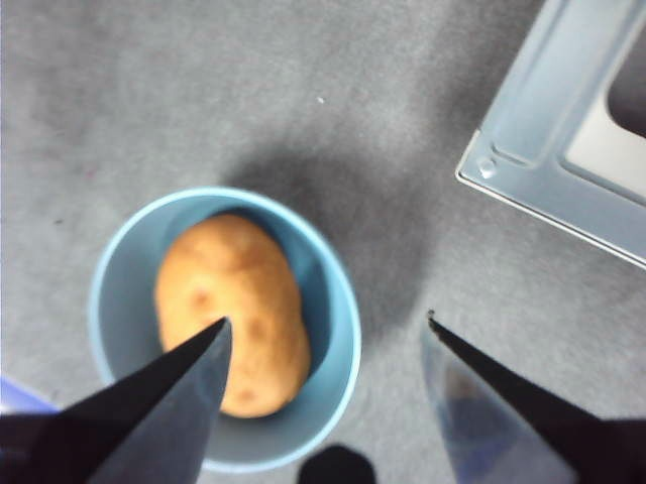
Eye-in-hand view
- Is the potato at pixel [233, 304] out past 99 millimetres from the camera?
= yes
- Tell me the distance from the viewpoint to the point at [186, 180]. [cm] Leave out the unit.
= 23.8
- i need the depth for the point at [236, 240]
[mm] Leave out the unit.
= 184
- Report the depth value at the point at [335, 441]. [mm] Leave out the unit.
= 240
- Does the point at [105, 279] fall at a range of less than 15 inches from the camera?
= yes
